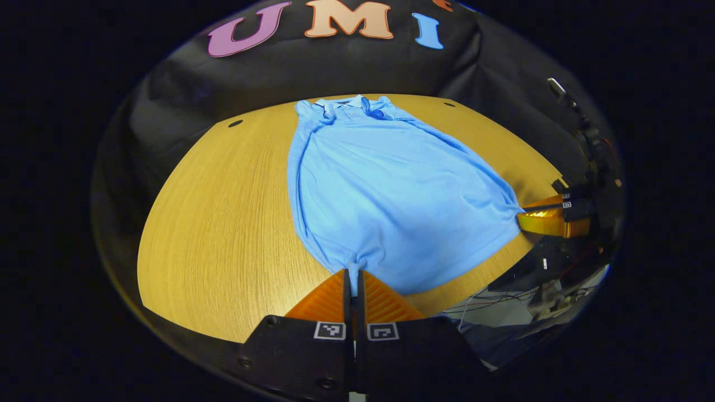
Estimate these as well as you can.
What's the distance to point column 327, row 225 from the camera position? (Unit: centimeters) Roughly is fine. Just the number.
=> 18
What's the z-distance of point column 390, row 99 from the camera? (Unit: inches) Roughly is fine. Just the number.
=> 21
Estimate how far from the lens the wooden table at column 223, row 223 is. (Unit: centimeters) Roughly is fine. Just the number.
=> 18
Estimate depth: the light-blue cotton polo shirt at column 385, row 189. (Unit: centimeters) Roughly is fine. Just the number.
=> 21
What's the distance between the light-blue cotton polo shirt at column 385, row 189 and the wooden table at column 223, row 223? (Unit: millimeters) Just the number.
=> 209
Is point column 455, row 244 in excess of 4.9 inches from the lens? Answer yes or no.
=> yes
